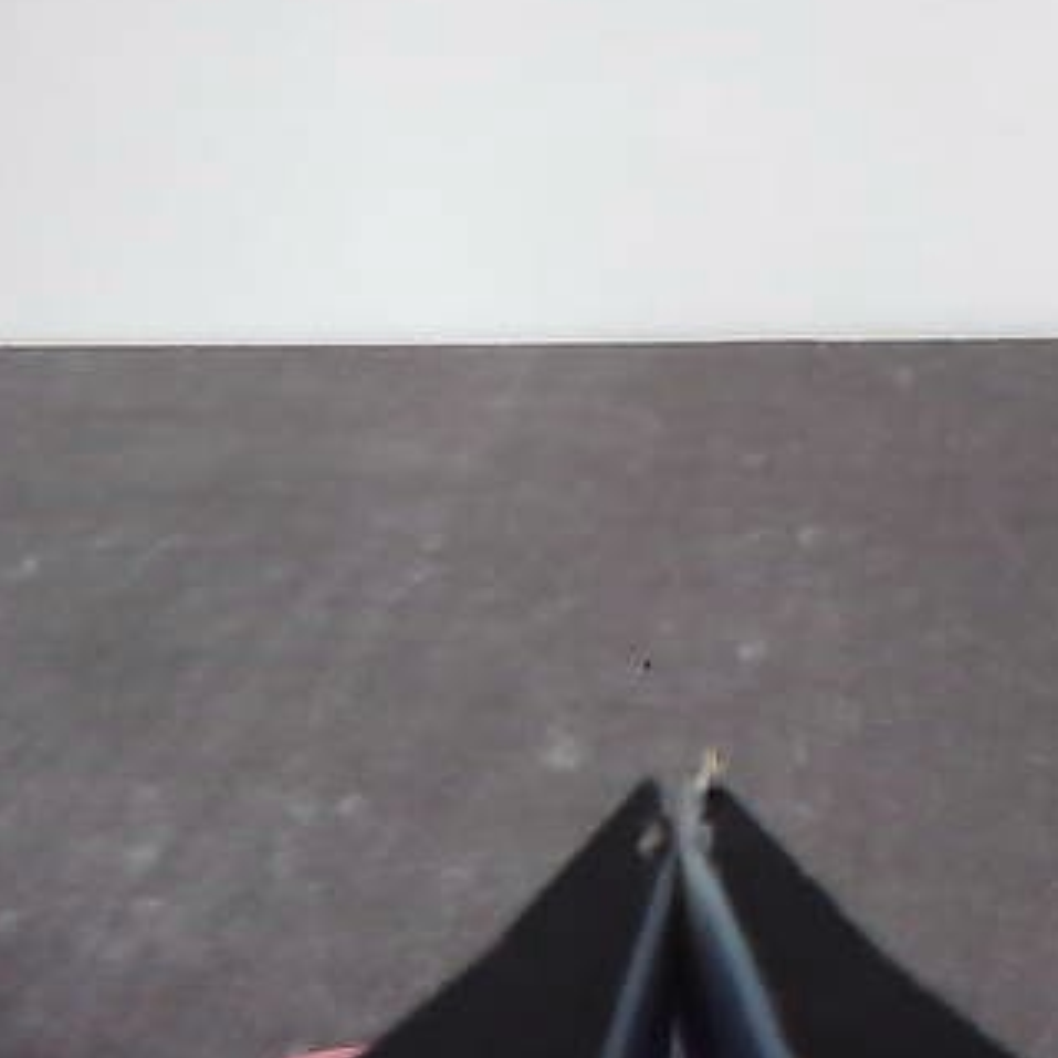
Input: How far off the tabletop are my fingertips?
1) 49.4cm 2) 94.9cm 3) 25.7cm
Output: 3
